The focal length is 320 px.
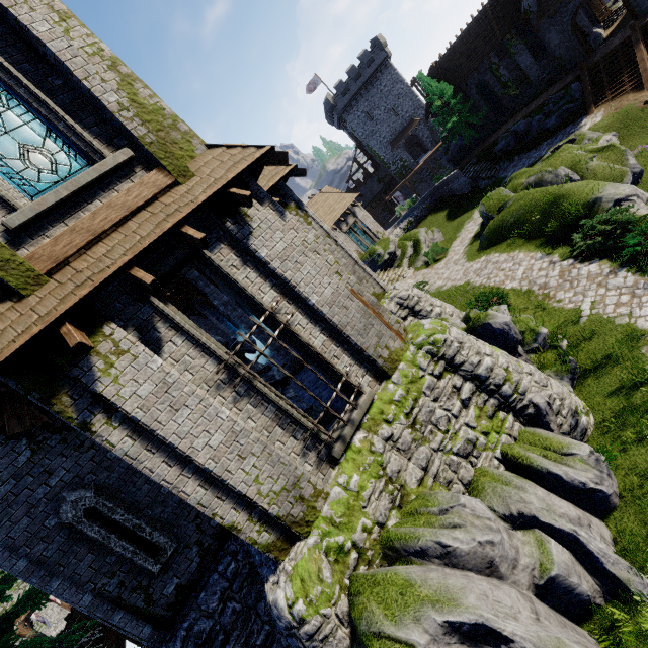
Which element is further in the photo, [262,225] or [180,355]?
[262,225]

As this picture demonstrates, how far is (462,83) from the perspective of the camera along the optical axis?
33875mm

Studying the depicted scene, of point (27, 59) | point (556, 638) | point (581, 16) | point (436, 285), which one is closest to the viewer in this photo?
point (556, 638)

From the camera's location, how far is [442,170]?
5225 cm

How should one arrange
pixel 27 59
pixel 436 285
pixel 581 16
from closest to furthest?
pixel 27 59
pixel 436 285
pixel 581 16

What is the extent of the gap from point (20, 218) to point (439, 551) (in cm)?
909

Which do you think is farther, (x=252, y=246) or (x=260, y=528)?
(x=252, y=246)

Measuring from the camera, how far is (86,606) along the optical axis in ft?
22.5

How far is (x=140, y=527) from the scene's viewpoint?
7.48 m

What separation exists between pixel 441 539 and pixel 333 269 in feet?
19.6

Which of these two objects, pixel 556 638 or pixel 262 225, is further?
pixel 262 225

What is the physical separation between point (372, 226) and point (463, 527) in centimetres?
3065

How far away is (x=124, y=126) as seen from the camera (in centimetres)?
620

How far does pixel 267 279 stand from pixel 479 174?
104ft

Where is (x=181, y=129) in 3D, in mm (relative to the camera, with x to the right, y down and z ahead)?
(-3156, -4324, 7188)

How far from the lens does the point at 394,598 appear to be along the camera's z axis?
516 centimetres

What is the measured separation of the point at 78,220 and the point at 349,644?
8528 mm

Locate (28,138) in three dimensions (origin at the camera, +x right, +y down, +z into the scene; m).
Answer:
(-5.22, -3.29, 5.73)

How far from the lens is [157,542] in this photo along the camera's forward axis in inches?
298

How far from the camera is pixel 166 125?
23.1ft

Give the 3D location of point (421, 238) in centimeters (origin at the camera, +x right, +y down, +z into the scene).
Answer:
(784, -686, 2598)

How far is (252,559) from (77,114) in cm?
1040

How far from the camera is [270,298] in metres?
7.11
